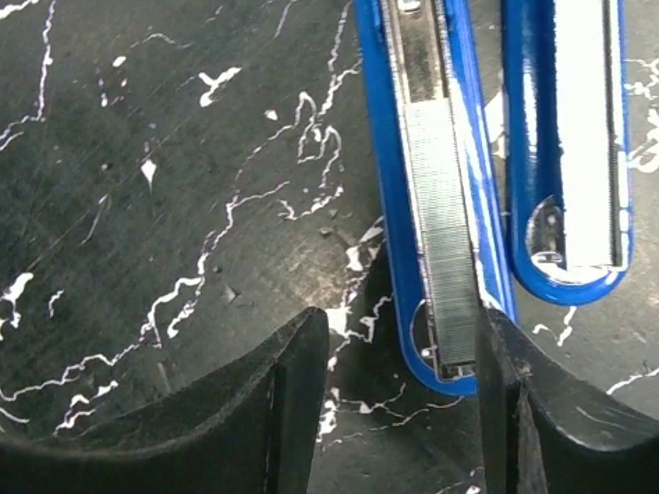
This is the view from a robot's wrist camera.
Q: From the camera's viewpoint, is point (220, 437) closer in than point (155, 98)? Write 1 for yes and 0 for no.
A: 1
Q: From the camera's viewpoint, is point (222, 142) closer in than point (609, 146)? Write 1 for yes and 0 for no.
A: 0
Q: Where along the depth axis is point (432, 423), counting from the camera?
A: ~191 millimeters
